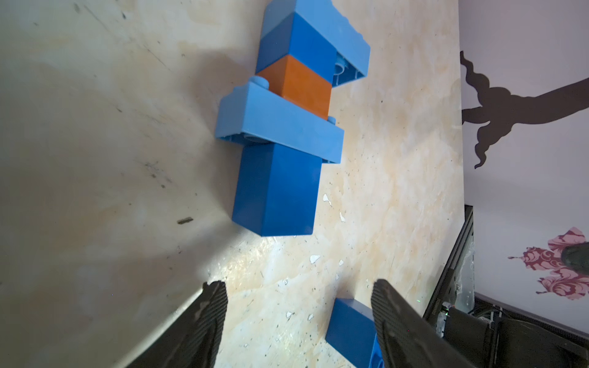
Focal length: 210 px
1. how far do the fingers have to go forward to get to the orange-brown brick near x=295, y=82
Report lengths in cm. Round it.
4
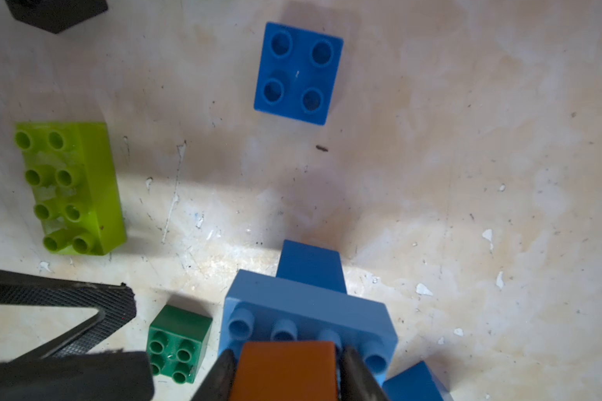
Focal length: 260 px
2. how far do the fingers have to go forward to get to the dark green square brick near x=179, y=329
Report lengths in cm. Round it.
5
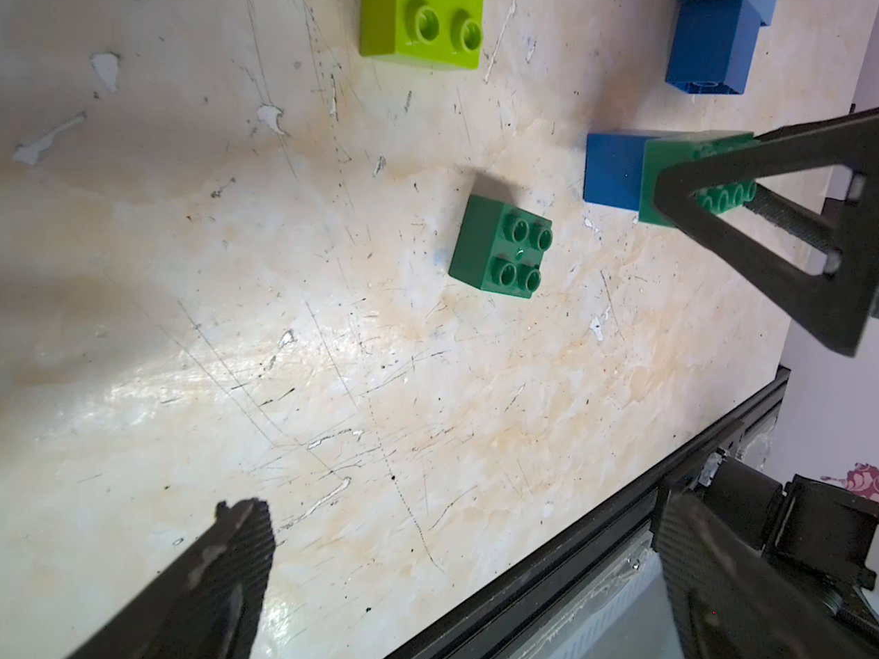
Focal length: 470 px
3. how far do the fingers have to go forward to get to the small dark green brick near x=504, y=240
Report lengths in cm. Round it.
10
